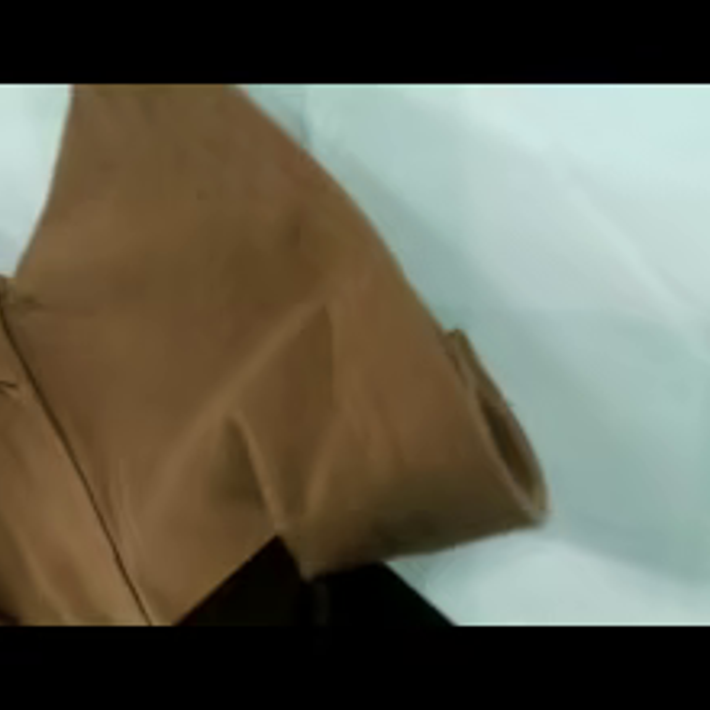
Can you tell how far the spot at 501,398 is from the camera? Answer: 6.2in
Find the real distance, not the image one, between the spot at 379,224 and the spot at 498,579. Answer: 3.4in
What distance is the spot at 643,527 from the camera at? Answer: 5.9in
What's the length of the vector from the spot at 643,527 to the spot at 527,346? Answer: 1.7in
The spot at 498,579 is how far from the camera? Answer: 6.8in
What is the distance between the camera and the spot at 417,214? Answer: 6.2in
depth from camera for the spot at 505,427 Answer: 6.2in
depth from camera for the spot at 527,346 Answer: 6.0in
